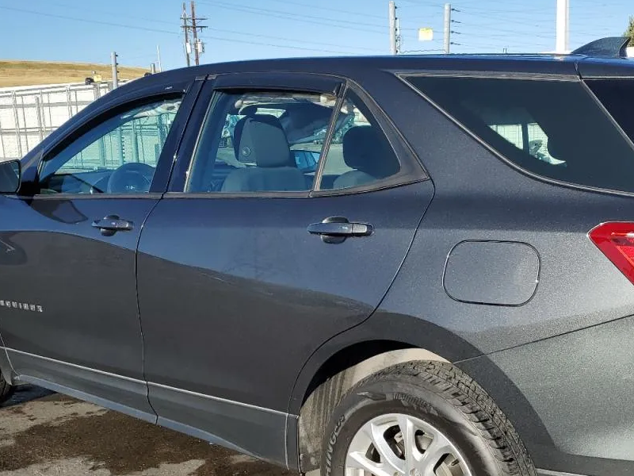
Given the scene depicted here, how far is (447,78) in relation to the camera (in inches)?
106

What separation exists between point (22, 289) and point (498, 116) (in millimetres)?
2464

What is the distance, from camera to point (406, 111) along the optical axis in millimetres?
2705

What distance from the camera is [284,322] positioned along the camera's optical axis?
9.20ft

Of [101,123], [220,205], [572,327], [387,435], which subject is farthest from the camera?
[101,123]

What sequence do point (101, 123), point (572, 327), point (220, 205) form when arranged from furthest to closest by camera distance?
1. point (101, 123)
2. point (220, 205)
3. point (572, 327)

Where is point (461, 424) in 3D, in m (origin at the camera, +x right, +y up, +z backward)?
(0.42, -0.54, -2.36)

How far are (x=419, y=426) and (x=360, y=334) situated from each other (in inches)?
13.3

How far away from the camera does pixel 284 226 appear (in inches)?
112

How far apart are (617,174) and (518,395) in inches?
26.9

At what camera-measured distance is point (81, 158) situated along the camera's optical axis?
4112mm

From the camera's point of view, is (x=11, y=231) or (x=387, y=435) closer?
(x=387, y=435)

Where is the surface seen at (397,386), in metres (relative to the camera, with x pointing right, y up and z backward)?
(0.25, -0.46, -2.51)

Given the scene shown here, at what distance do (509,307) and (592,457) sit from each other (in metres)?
0.46

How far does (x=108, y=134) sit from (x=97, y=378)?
1133 mm

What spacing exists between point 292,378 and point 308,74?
1.11 m

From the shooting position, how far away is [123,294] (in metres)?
3.39

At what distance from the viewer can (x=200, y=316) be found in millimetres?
3072

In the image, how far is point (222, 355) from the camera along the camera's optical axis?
3.04 m

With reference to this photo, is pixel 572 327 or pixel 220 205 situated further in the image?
pixel 220 205

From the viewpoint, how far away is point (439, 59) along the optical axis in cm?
276

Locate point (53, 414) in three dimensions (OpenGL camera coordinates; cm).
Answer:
(-142, -96, -454)

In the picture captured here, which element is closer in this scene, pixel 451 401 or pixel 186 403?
pixel 451 401
